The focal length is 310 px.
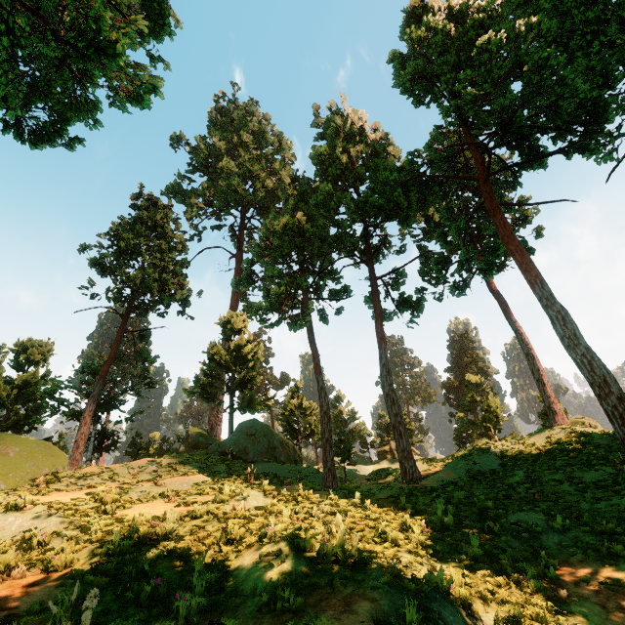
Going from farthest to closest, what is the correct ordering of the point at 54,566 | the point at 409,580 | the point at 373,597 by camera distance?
the point at 54,566 → the point at 409,580 → the point at 373,597

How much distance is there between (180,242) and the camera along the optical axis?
117 ft

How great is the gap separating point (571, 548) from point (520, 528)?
1135mm

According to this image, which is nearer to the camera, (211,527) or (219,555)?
(219,555)

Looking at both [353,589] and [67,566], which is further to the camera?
[67,566]

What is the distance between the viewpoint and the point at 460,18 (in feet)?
53.9

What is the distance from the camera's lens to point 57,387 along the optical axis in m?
27.5

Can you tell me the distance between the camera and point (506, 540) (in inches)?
330

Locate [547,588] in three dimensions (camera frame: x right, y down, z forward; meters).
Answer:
(4.80, 5.63, 6.38)

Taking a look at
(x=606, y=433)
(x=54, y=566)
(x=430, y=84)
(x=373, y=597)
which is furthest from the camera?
(x=430, y=84)

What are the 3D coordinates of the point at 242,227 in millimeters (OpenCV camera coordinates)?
(-10355, -12672, 46344)

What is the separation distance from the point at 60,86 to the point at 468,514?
94.9ft

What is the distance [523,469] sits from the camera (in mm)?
14078

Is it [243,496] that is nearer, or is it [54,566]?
[54,566]

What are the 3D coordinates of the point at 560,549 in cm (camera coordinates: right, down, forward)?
(656, 628, 828)

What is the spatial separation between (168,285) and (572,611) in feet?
104

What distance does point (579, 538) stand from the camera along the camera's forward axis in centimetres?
848

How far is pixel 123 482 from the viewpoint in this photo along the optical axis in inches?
542

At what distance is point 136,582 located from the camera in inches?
210

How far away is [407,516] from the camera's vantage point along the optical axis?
28.2 ft

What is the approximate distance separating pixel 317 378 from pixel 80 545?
12.6 meters

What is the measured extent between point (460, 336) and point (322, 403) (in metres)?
48.7

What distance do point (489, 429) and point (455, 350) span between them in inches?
896
